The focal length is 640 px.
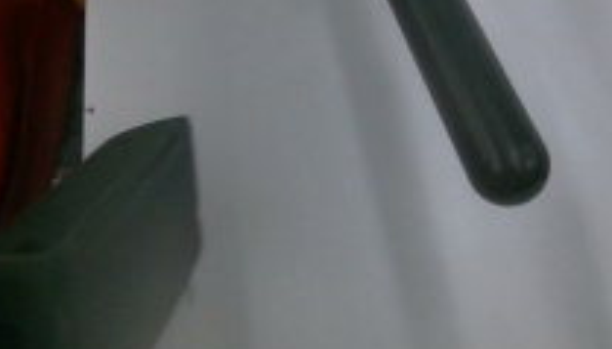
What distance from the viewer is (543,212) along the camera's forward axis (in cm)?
16.0

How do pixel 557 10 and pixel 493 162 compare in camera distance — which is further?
pixel 557 10

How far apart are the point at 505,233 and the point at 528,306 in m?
0.02

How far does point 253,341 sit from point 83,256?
112mm

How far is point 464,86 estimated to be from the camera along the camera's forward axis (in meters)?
0.09

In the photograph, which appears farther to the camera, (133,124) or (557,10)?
(133,124)

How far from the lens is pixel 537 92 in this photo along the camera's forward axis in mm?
165

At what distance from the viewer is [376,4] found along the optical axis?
0.18m

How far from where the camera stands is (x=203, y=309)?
0.590 ft

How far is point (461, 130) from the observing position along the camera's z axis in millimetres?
93

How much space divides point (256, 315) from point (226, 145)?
4.7 cm

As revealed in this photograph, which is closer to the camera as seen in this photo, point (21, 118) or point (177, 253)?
point (177, 253)

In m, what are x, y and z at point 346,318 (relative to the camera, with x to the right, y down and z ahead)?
(0.011, 0.037, 0.169)

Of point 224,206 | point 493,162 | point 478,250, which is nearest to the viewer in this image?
point 493,162

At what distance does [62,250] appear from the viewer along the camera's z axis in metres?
0.07

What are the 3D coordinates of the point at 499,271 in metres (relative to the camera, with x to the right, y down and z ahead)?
(0.050, 0.025, 0.161)

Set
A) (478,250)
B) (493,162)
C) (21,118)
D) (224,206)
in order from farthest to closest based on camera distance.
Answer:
(21,118) > (224,206) > (478,250) > (493,162)

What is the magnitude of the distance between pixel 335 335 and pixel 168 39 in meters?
0.10

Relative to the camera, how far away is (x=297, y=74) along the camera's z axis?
0.607ft

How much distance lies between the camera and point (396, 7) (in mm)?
106

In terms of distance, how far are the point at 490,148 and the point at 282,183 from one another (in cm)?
9.7

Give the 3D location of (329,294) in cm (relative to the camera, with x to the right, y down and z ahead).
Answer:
(0.7, 3.1, 17.1)

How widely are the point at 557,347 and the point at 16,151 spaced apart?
0.678 feet
